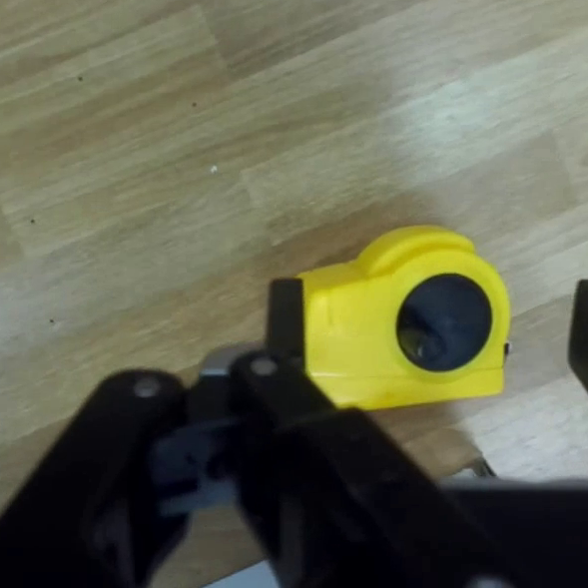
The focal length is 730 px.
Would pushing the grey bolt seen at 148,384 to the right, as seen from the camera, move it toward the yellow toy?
Yes
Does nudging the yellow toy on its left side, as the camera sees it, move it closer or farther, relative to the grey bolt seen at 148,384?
Farther
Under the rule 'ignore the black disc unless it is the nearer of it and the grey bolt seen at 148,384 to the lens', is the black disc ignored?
Yes
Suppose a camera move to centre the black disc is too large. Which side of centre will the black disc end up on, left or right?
Left
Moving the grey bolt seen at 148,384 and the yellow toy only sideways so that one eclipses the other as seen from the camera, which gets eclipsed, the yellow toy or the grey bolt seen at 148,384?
The yellow toy
